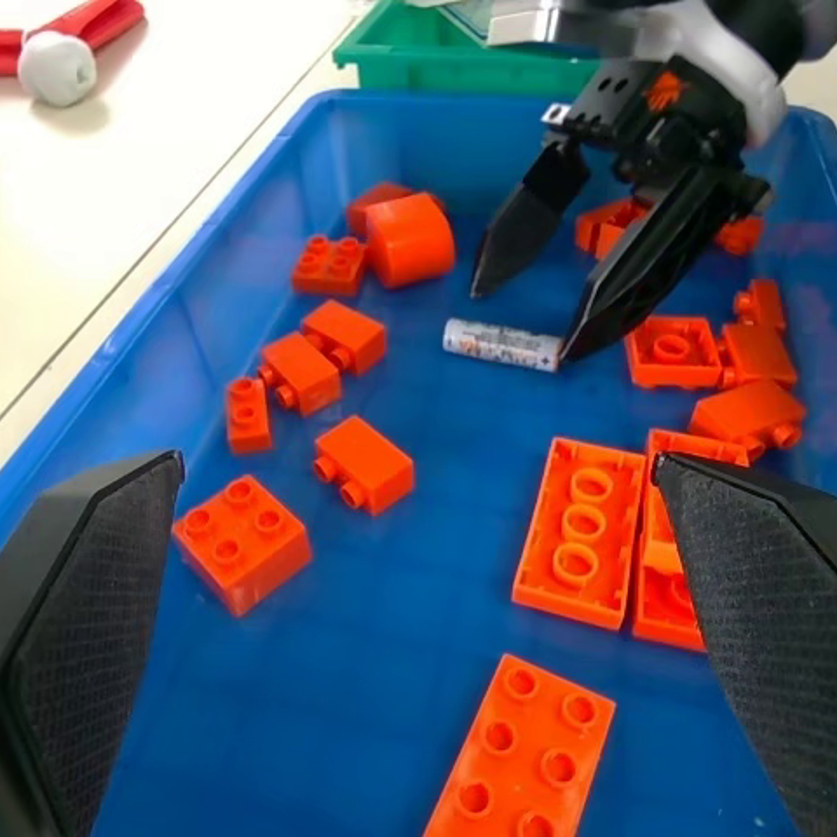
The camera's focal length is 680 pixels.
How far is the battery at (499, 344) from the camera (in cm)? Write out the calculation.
True size ≈ 4.4 cm
Edge pixels: (444, 334), (559, 355)
Apparent size = √((559 − 444)² + (355 − 334)²) = 117 px
Distance from the camera = focal length × true size / apparent size = 680 × 4.4 / 117 = 25.6 cm
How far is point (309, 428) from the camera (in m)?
0.253
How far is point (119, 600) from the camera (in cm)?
7.6
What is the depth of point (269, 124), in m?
0.454
